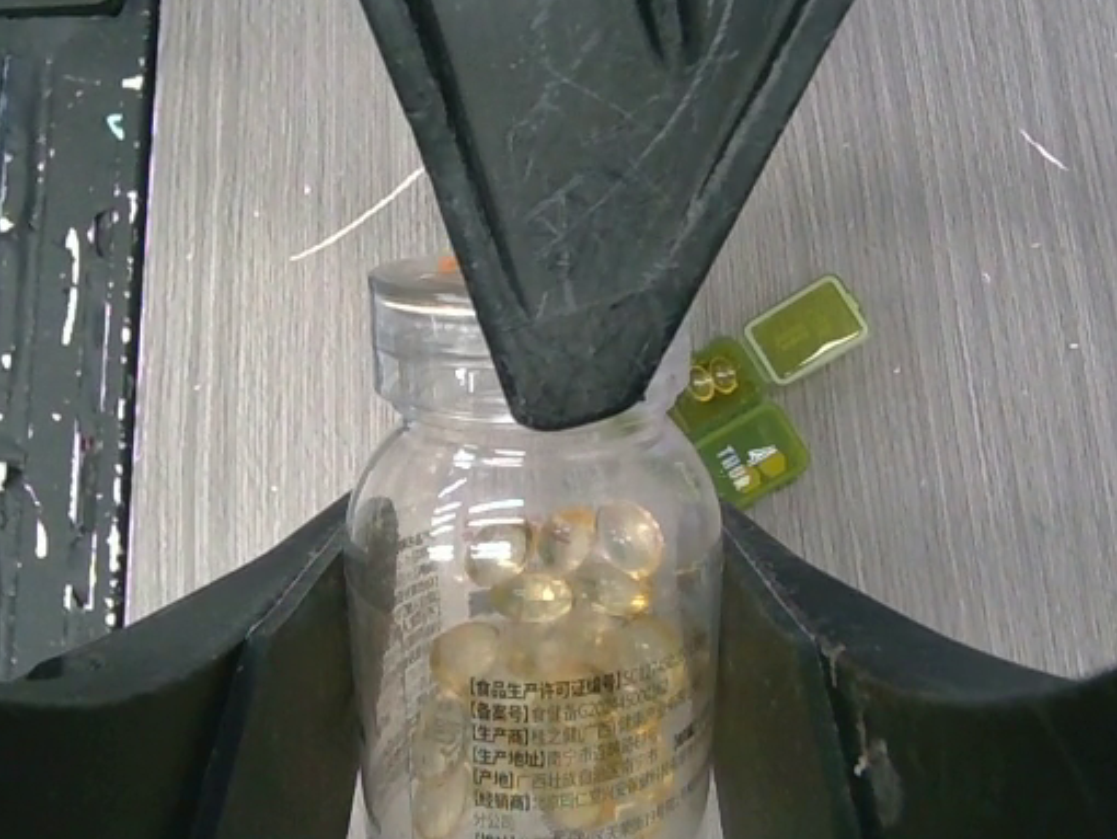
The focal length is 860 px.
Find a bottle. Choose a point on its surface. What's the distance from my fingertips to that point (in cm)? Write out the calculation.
Where the fingertips would meet: at (536, 509), depth ≈ 14.9 cm
Bottle: at (533, 572), depth ≈ 9.7 cm
Ahead = object depth − fingertip depth = 9.7 − 14.9 = -5.2 cm
Right of the fingertips ≈ 0.0 cm
Down from the fingertips ≈ 0.1 cm
Total distance = √(ahead² + right² + down²) = √((-5.2)² + 0.0² + 0.1²) = 5.2 cm
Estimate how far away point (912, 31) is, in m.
0.361
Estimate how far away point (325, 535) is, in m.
0.119
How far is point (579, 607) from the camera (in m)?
0.097
